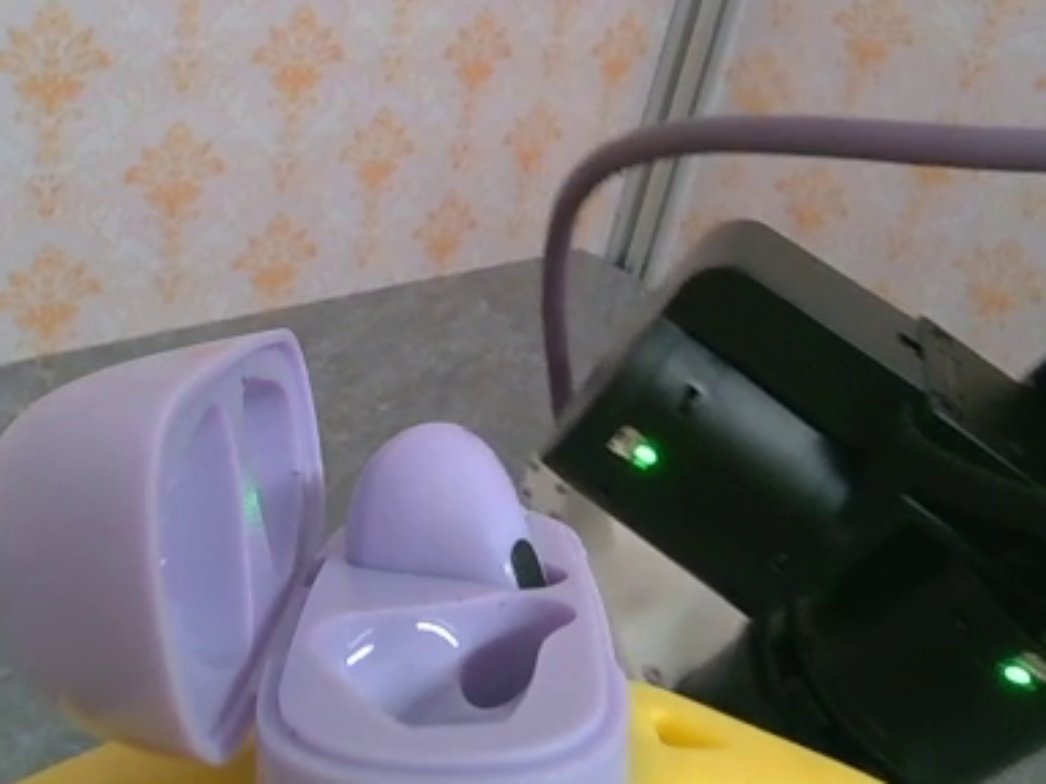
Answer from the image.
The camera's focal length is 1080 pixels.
Input: If a push sent the lilac earbud at x=435, y=506 sliding away from the lid, which direction would it head from the camera's viewpoint, left or right?
Output: right
Input: The lid would fall on which page of a book spread, right or left, if the image is printed mirrored?
Output: right
Input: If a crop mistakenly cut the part of the lilac charging case at x=337, y=648 out of the photo, which half was removed, left or right?
Output: left
